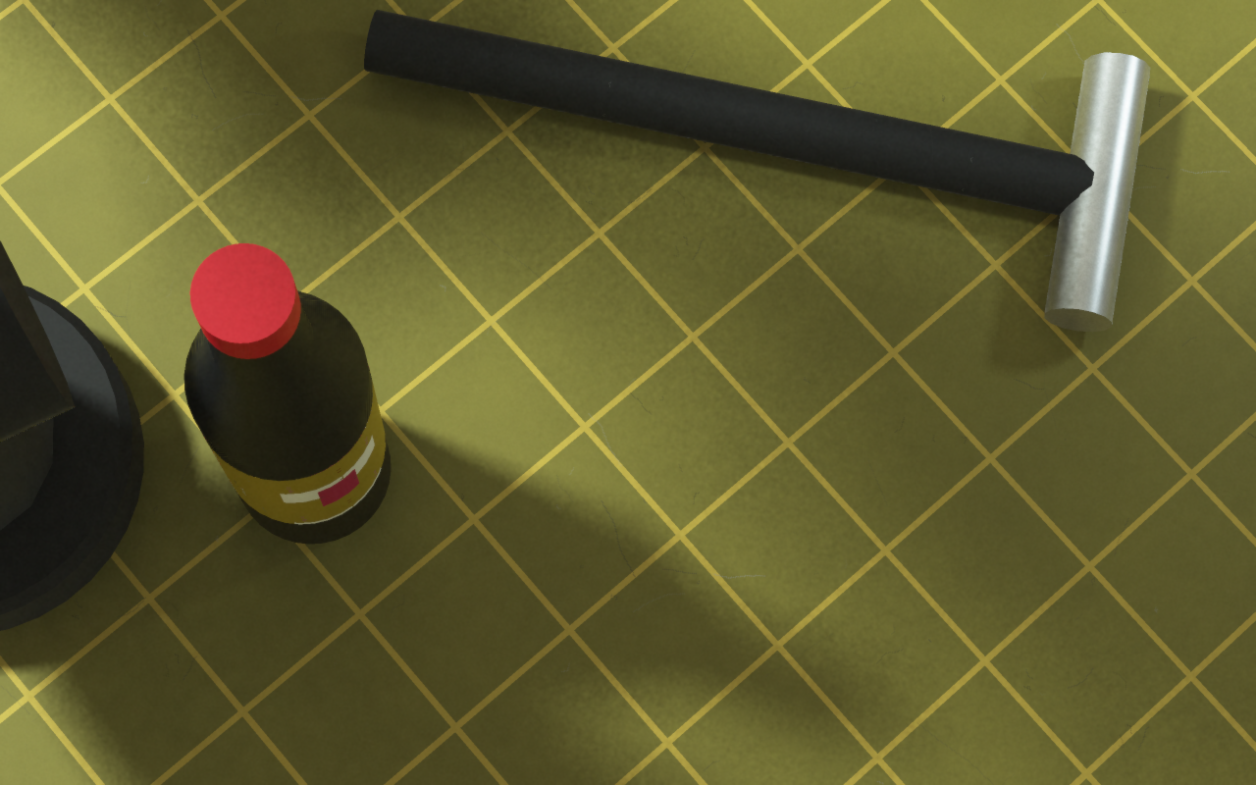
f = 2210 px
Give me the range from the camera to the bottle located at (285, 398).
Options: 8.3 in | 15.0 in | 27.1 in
27.1 in
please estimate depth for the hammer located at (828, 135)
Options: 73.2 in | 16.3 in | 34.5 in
34.5 in
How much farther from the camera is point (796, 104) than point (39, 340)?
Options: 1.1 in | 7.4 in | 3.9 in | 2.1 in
7.4 in
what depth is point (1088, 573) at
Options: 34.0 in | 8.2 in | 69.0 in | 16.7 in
34.0 in
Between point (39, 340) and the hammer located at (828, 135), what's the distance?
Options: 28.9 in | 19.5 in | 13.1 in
13.1 in
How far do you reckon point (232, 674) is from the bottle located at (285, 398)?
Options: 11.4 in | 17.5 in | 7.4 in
7.4 in
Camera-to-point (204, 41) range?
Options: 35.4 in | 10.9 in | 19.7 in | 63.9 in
35.4 in
